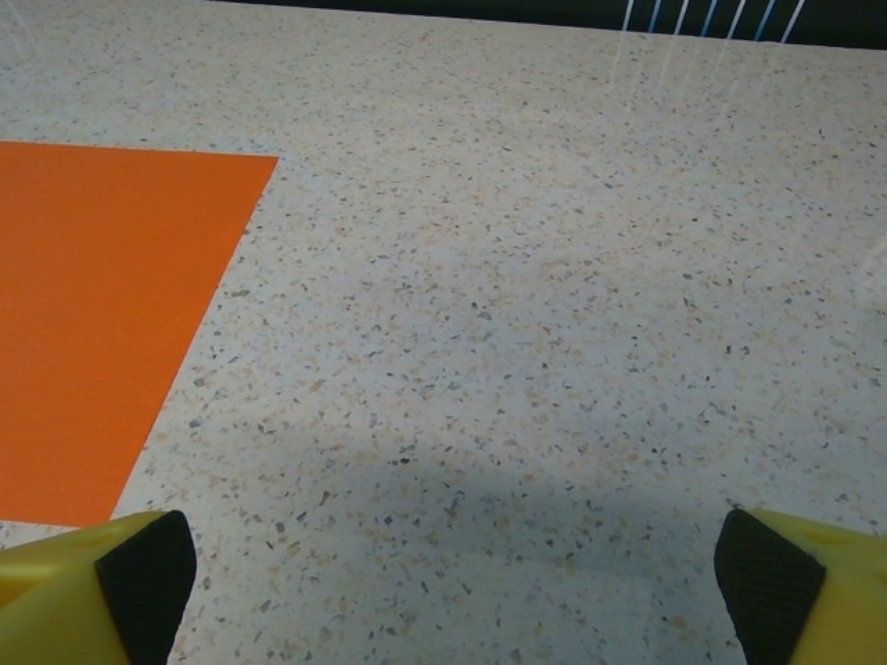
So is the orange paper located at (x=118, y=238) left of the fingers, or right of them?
left

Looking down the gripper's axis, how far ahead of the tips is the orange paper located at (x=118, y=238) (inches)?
6.7

